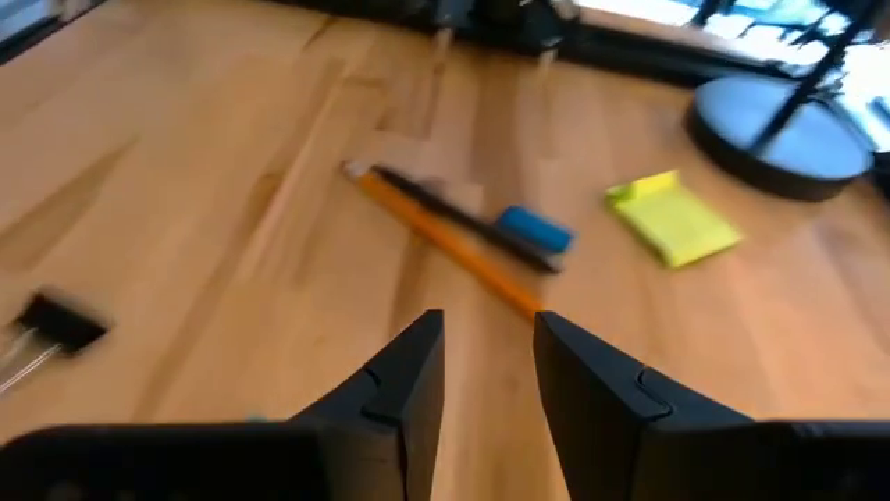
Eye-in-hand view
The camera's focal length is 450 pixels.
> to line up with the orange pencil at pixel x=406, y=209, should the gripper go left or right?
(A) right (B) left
B
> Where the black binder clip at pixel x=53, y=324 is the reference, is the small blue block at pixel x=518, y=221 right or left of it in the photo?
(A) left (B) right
B
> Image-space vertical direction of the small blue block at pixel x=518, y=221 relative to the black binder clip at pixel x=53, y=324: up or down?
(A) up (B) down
A
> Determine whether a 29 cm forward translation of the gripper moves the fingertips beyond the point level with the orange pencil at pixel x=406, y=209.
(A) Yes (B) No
A
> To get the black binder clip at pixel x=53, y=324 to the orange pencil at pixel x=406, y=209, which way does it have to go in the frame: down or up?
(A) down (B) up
B
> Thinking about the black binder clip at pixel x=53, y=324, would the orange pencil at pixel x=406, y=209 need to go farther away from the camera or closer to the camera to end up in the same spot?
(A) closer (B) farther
A
